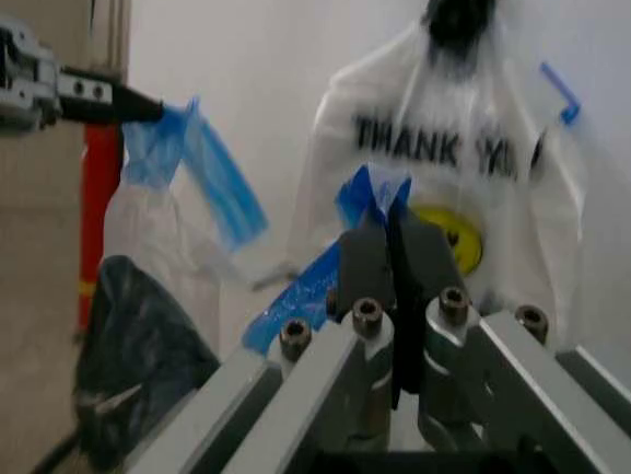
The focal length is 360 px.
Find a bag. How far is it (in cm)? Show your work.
Position in the image: (443, 107)
Endpoints: (329, 87), (580, 167)
Size in the image = √((580 − 329)² + (167 − 87)²) = 263 px
Actual size ≈ 32.1 cm
Distance = focal length × actual size / size in the image = 360 × 32.1 / 263 = 43.9 cm
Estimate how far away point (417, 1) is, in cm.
49.6
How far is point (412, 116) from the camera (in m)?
0.45
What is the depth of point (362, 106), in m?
0.48
